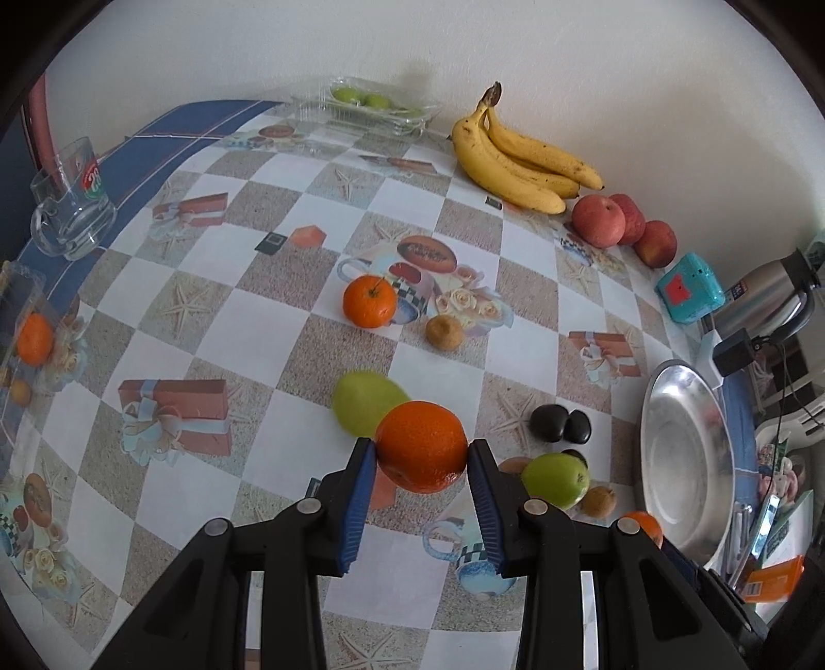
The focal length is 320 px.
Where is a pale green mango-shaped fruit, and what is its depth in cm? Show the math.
Location: (364, 408)
Edges: (339, 425), (387, 376)
Size in pixels = √((387 - 339)² + (425 - 376)²) = 69 px
Real size ≈ 4.0 cm
Distance from the camera = focal length · real size / size in pixels = 320 · 4.0 / 69 = 18.6 cm
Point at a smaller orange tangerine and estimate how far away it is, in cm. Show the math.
Location: (370, 300)
Edges: (342, 301), (396, 301)
Size in pixels = 396 - 342 = 54 px
Real size ≈ 3.6 cm
Distance from the camera = focal length · real size / size in pixels = 320 · 3.6 / 54 = 21.3 cm
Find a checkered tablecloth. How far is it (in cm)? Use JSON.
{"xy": [170, 330], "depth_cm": 17.9}
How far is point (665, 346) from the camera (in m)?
0.313
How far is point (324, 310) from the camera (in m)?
0.218
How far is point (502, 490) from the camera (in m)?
0.092
